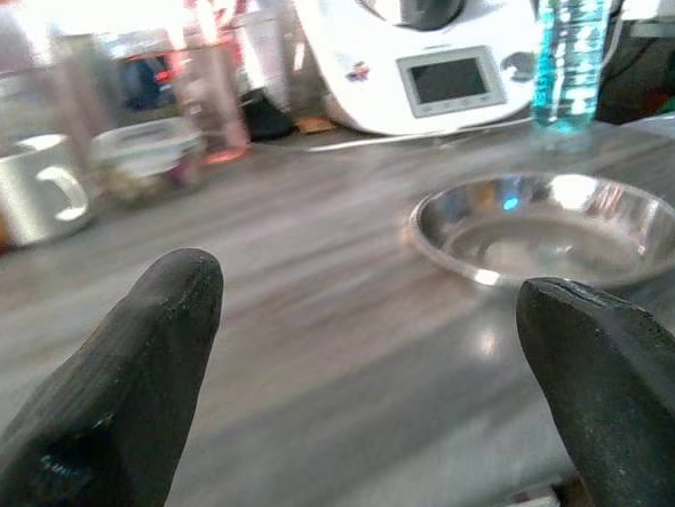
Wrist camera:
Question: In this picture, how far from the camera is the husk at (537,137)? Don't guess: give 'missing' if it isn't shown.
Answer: missing

Question: Estimate the camera's range to pixel (351,180).
Answer: 479 millimetres

Question: Would the steel dish at (549,227) be more than 100 millimetres from the camera in this shot? (Y/N)
Don't guess: give 'missing' if it isn't shown.
Answer: Y

Question: Looking at this photo, what's the depth of pixel (253,32)?
Answer: 671 millimetres

